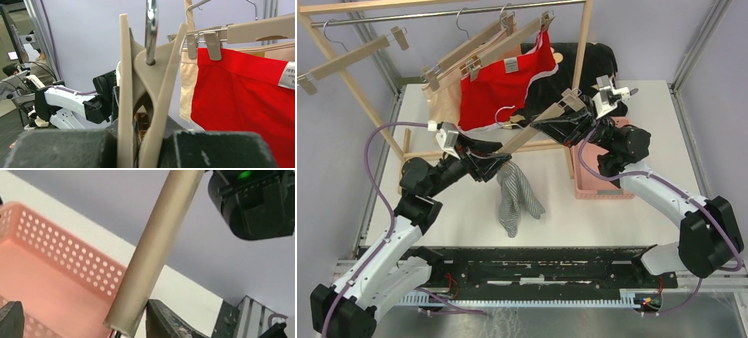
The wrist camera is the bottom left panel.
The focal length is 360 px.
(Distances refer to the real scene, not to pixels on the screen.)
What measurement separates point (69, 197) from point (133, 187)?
0.182 metres

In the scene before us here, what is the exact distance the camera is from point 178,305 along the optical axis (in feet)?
2.464

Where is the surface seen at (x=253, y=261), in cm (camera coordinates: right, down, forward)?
(23.1, 1.7, 84.9)

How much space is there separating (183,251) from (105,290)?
300mm

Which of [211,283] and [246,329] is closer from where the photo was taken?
[246,329]

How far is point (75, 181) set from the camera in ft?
2.973

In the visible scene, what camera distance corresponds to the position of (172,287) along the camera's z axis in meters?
0.792

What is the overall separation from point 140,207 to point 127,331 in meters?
0.765

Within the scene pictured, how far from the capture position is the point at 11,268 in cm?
61.1

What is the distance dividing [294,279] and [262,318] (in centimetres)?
10.8

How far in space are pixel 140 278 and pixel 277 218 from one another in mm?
249

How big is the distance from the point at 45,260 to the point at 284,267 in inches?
20.28

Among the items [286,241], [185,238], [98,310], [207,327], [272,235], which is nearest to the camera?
[272,235]

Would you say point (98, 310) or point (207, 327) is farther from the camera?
point (207, 327)

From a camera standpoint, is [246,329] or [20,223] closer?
[20,223]

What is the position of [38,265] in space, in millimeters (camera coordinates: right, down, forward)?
(-203, 22, 650)

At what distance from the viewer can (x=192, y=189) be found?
14.5cm

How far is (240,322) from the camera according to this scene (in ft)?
2.610

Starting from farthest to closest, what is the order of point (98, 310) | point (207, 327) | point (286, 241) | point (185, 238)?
point (185, 238)
point (286, 241)
point (207, 327)
point (98, 310)

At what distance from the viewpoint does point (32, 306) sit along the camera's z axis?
1.843ft

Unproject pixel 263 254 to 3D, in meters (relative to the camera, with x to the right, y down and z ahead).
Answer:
(0.248, 0.000, 0.835)

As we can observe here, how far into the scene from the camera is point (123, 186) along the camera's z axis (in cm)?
87.3

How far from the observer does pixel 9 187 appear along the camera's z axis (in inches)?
32.47
